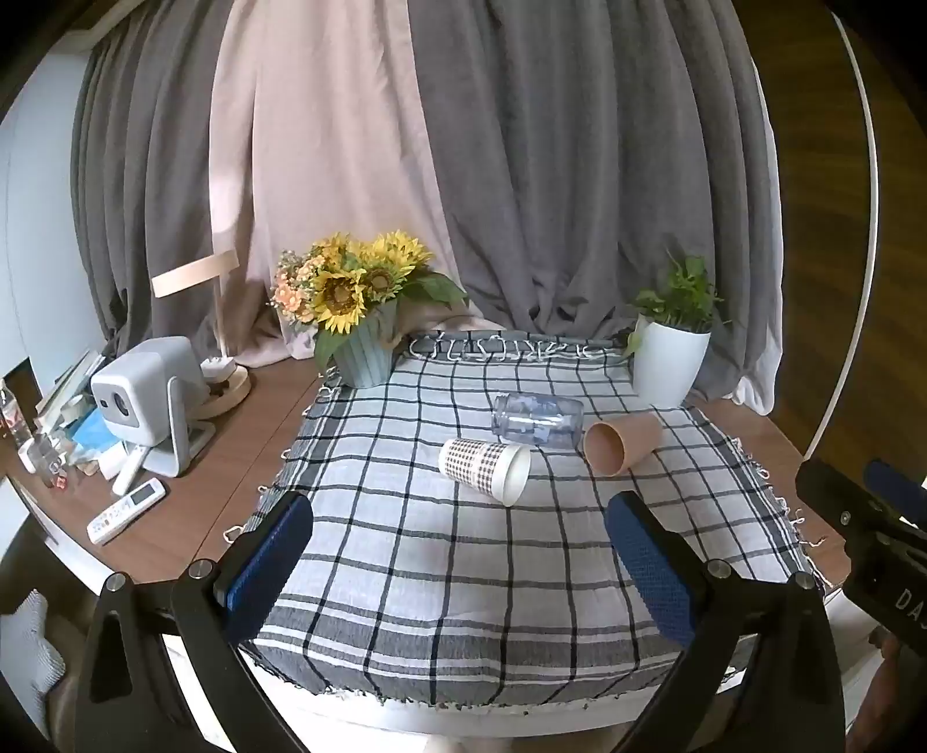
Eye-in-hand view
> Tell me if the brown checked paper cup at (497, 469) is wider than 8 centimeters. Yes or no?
No
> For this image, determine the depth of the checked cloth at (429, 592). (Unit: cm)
30.3 centimeters
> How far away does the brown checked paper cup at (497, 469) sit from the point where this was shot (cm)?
37.5 centimeters
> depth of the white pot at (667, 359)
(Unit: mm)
525 millimeters
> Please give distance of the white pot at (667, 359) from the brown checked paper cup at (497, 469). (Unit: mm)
371 millimeters
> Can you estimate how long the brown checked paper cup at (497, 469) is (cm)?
10.8 centimeters
